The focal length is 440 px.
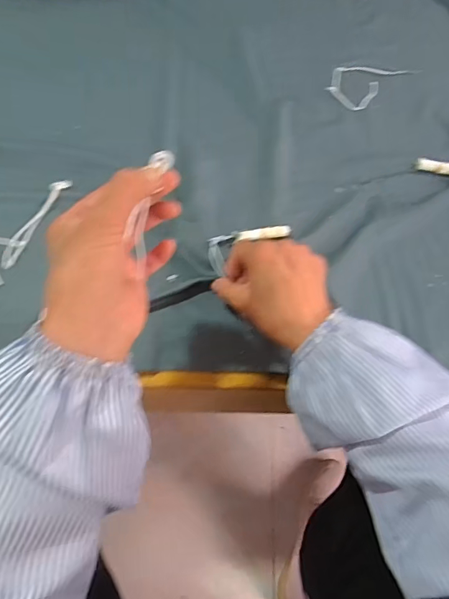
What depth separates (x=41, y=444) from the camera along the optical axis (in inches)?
9.17

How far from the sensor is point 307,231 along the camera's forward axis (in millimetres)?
517

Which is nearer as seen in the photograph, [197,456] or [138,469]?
[138,469]

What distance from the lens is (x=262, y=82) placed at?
63.3 centimetres

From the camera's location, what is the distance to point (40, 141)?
0.568 metres

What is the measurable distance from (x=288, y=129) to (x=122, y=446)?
0.487m

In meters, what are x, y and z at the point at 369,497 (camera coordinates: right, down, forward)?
(0.119, 0.163, 0.359)

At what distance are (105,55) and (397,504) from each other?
69.3 centimetres

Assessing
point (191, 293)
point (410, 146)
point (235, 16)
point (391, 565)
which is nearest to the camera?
point (391, 565)

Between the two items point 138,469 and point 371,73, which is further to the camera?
point 371,73

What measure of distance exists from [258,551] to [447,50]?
0.939 metres

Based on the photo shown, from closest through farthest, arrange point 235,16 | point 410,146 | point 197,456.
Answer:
1. point 410,146
2. point 235,16
3. point 197,456

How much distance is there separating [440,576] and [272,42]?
0.722 meters

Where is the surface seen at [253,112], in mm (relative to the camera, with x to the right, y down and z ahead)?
(40, -258, 602)

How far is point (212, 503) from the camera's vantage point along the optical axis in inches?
33.22

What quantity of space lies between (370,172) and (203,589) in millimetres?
746

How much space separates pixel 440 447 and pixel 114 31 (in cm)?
73.4

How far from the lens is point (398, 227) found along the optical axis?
529 mm

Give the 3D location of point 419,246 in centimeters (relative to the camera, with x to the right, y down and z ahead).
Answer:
(23.1, -6.3, 51.8)

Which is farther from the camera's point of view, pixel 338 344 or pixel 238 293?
pixel 238 293

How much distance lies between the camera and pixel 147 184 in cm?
28.5

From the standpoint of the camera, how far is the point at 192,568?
2.588 ft

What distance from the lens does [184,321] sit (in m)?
0.450
